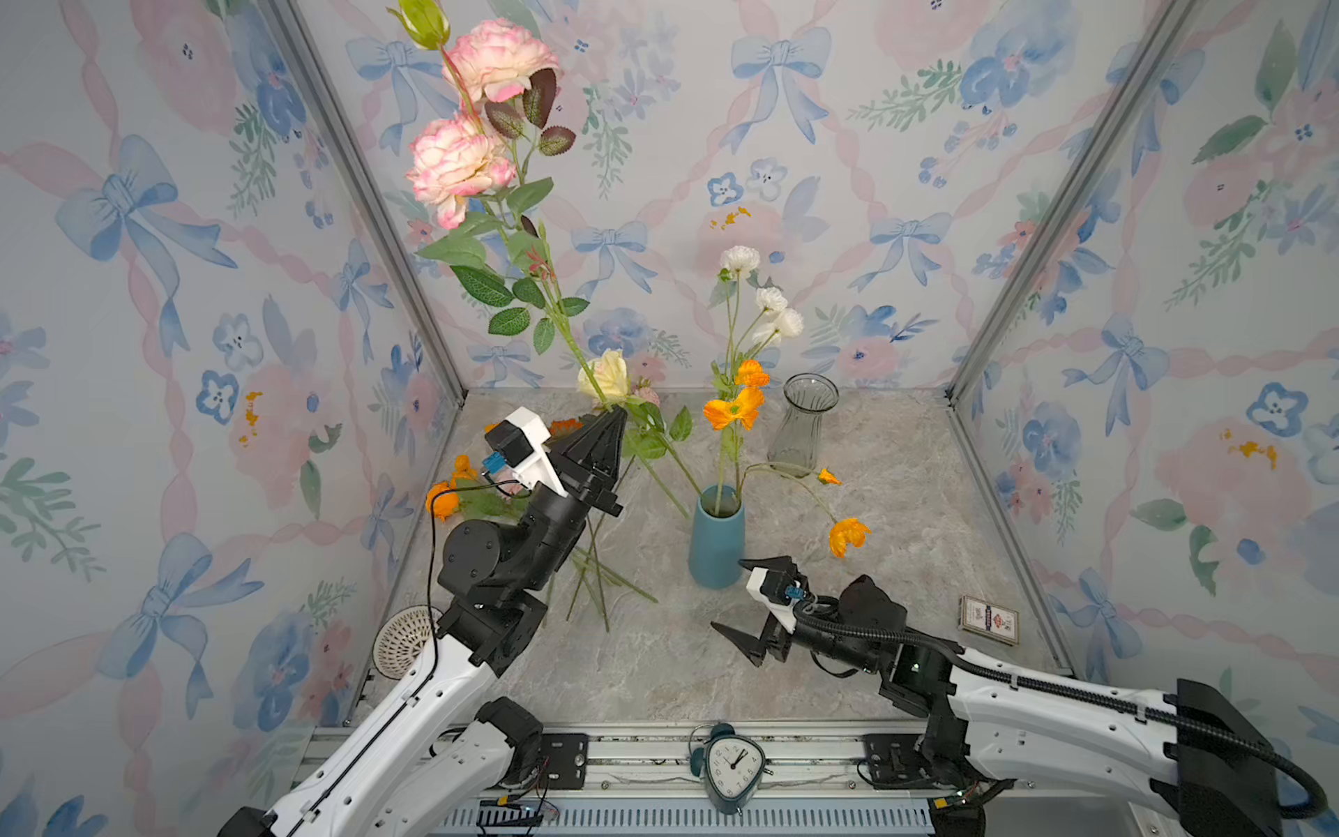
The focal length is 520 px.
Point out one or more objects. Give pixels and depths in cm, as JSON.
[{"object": "teal ceramic vase", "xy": [717, 546], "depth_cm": 90.1}, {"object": "white ranunculus flower stem", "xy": [770, 318], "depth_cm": 76.9}, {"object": "clear glass vase", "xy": [793, 448], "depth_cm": 111.4}]
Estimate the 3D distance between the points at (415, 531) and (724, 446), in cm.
71.5
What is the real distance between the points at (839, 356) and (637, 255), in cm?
51.3
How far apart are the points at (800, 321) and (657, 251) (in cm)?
38.0
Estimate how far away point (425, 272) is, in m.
1.022
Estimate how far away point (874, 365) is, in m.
1.212
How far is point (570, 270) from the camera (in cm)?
103.0
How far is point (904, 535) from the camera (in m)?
1.000
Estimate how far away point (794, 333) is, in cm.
76.5
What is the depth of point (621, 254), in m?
1.006
